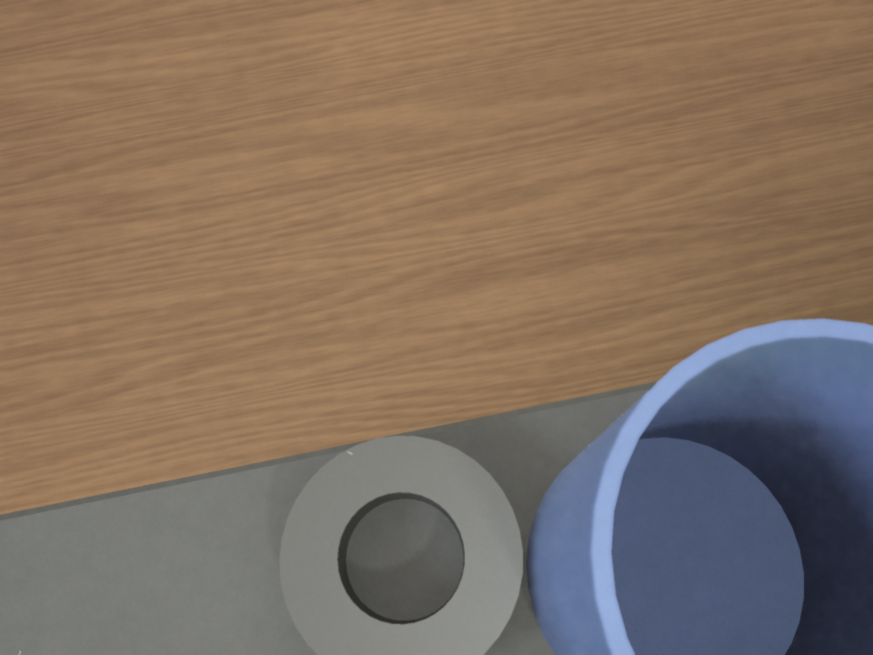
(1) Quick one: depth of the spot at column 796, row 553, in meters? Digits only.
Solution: 0.226
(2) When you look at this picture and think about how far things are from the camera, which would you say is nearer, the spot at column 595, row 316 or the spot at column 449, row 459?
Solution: spot at column 449, row 459
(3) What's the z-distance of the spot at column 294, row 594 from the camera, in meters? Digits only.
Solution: 0.210
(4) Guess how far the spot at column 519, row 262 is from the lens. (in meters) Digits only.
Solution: 1.086
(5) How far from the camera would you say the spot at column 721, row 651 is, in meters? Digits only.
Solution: 0.219
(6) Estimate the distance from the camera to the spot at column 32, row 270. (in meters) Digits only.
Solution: 1.090
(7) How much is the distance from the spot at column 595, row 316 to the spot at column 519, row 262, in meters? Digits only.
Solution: 0.118
